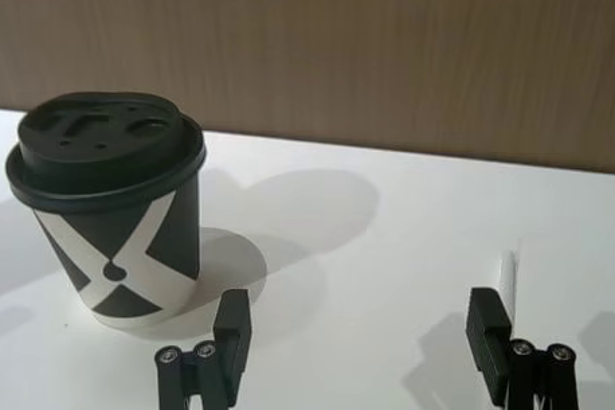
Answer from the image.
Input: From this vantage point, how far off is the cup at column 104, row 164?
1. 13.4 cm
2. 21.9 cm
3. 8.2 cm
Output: 2
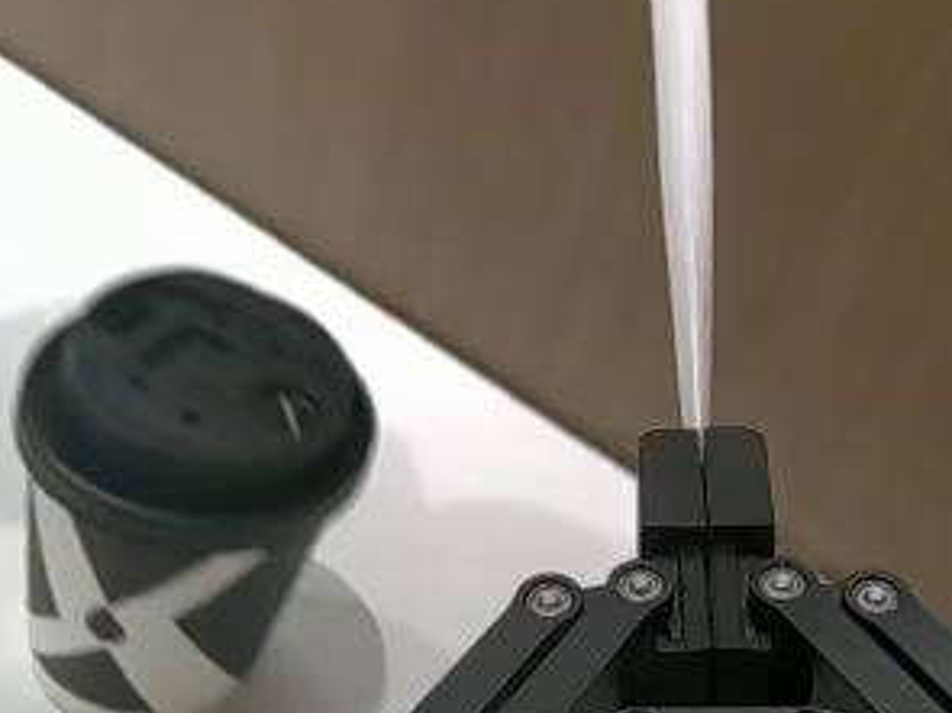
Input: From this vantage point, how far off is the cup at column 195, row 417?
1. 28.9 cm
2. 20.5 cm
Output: 1
